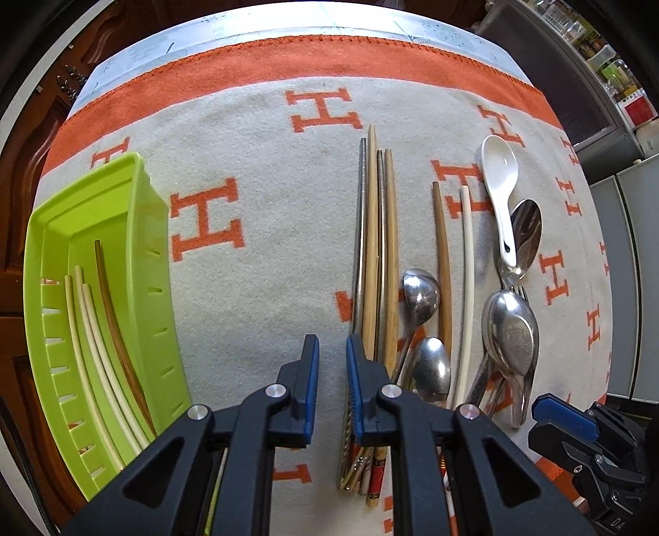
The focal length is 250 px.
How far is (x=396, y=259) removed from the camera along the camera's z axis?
5.50 inches

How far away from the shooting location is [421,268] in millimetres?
145

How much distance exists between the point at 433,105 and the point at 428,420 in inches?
8.60

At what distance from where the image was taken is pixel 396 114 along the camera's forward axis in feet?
0.508

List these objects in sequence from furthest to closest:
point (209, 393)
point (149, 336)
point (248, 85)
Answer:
1. point (248, 85)
2. point (209, 393)
3. point (149, 336)

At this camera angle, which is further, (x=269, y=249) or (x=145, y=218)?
(x=269, y=249)

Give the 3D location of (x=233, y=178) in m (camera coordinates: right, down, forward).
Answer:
(-0.057, -0.061, 0.137)

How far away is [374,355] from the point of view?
135mm

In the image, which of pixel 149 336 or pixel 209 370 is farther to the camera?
pixel 209 370

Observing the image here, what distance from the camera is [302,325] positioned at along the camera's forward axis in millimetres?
134

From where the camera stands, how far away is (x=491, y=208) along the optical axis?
0.512 ft

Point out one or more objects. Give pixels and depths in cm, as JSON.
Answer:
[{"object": "white spoon", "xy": [501, 172], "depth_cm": 15.2}, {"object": "green tray", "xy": [152, 231], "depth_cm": 10.8}, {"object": "cloth", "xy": [268, 231], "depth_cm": 13.7}]

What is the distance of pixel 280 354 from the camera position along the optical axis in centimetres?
13.2

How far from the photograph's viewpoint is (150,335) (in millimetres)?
94

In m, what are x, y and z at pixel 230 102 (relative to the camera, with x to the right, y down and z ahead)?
(-0.071, -0.130, 0.142)

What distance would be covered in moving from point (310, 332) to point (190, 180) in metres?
0.120

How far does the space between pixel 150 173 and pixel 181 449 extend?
0.165m

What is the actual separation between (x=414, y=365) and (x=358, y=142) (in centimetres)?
14.3
